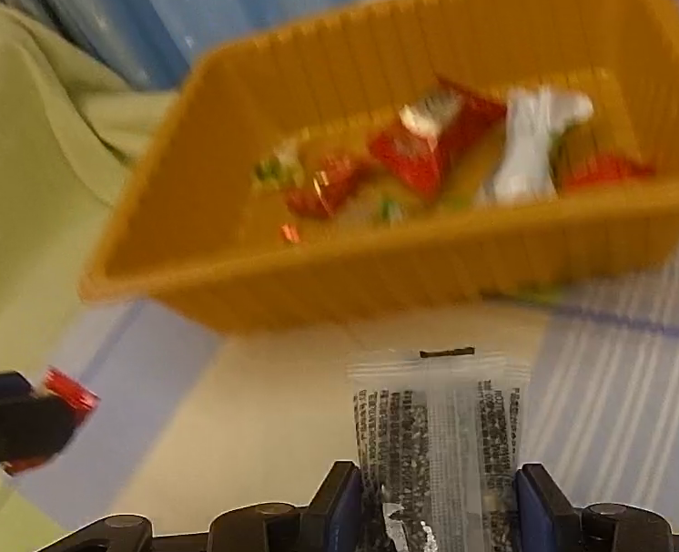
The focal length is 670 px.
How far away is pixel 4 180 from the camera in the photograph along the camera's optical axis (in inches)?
43.85

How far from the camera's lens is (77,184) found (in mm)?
1213

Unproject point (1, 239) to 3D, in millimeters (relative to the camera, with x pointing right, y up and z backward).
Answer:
(-617, 73, -1131)

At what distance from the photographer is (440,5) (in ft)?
1.197

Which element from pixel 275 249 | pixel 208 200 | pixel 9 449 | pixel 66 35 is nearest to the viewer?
pixel 9 449

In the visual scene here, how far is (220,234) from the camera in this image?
0.368 m

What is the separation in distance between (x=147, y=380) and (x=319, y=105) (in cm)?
19.5

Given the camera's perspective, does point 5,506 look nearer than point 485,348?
No

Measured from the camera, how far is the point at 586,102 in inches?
12.62

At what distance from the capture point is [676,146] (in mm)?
256

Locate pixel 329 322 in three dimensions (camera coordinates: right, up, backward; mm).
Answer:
(-5, -21, -312)

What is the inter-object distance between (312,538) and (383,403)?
0.187 ft

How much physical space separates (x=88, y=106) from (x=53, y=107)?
0.067 metres

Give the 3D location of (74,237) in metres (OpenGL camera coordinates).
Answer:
(-0.489, 0.075, -1.188)

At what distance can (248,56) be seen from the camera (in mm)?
408

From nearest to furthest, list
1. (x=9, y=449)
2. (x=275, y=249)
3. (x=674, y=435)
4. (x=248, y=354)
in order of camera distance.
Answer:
1. (x=9, y=449)
2. (x=674, y=435)
3. (x=275, y=249)
4. (x=248, y=354)

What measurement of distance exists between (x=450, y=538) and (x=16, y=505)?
27.3cm

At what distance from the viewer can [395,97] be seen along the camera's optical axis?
0.402m

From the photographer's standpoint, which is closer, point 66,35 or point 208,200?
point 208,200

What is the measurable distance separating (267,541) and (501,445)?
0.067 metres

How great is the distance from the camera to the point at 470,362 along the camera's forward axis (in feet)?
0.503

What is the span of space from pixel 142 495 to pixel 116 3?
1.049m

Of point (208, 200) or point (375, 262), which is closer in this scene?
point (375, 262)
